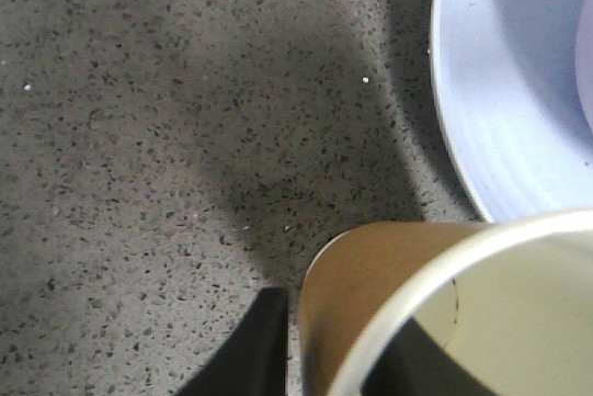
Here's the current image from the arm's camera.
my fingertips and the cup at (558,308): how far apart (m)? Tell me briefly.
The distance from the fingertips to the cup at (558,308) is 0.060 metres.
How close are the fingertips to the plate at (526,155), distance-wise (m)? Tell me briefly.
Straight-line range from the fingertips to the plate at (526,155): 0.119 metres.
